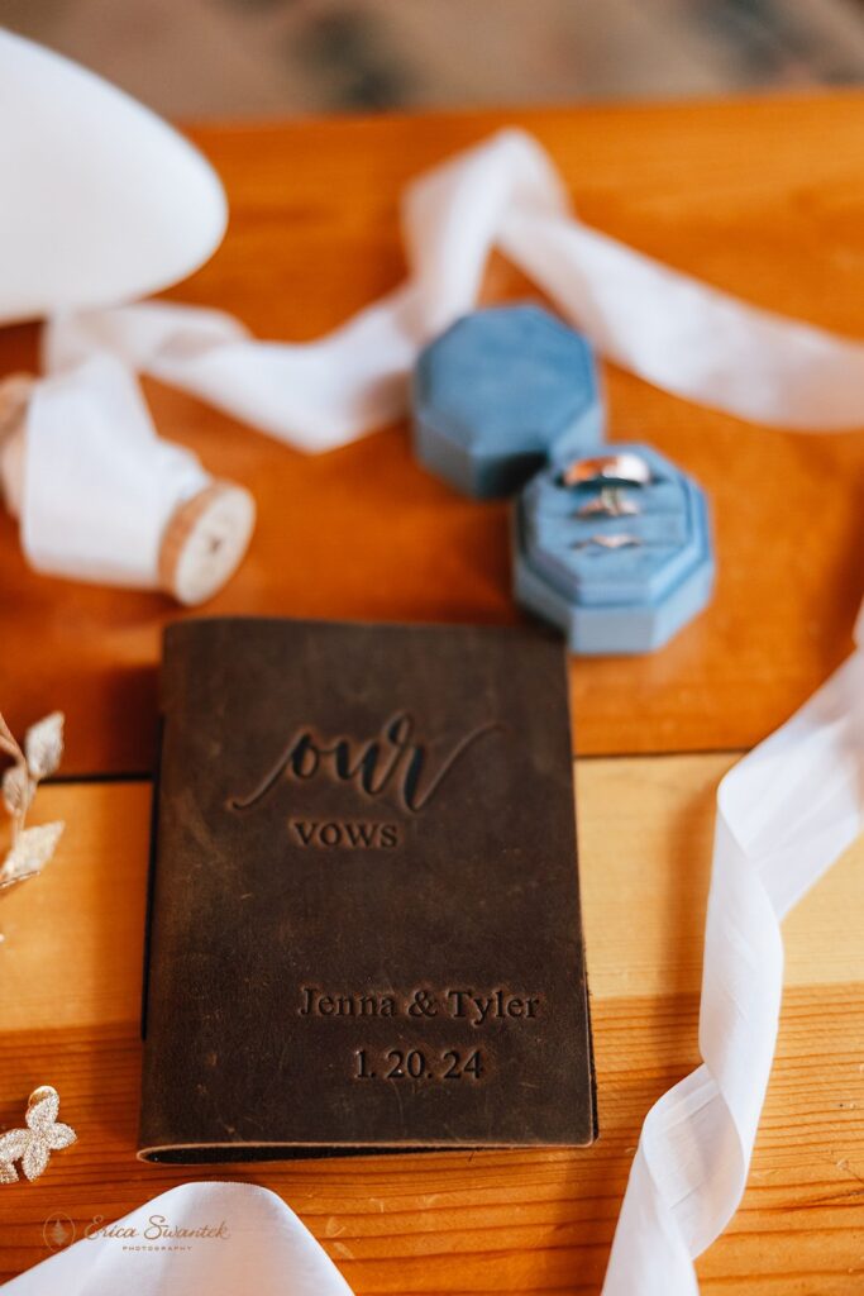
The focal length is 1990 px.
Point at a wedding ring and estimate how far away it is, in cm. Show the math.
Position in the image: (607, 471)
Opposite edges: (561, 473), (649, 468)
Apparent span = √((649 − 561)² + (473 − 468)²) = 88 px
Physical span ≈ 2.3 cm
Distance from the camera = focal length × physical span / apparent span = 1990 × 2.3 / 88 = 52.0 cm
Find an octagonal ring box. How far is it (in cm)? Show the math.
Position in the image: (614, 575)
Opposite edges: (514, 563), (710, 553)
Apparent span = √((710 − 514)² + (563 − 553)²) = 196 px
Physical span ≈ 5.2 cm
Distance from the camera = focal length × physical span / apparent span = 1990 × 5.2 / 196 = 52.8 cm
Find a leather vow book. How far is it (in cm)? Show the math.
Position in the image: (364, 895)
Opposite edges: (361, 1151), (364, 627)
Apparent span = √((364 − 361)² + (1151 − 627)²) = 524 px
Physical span ≈ 13.0 cm
Distance from the camera = focal length × physical span / apparent span = 1990 × 13.0 / 524 = 49.4 cm
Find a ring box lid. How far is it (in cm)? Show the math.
Position in the image: (504, 399)
Opposite edges: (421, 460), (585, 339)
Apparent span = √((585 − 421)² + (460 − 339)²) = 204 px
Physical span ≈ 5.6 cm
Distance from the camera = focal length × physical span / apparent span = 1990 × 5.6 / 204 = 54.6 cm
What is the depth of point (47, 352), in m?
0.59
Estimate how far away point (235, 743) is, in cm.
51.3
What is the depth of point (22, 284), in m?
0.57
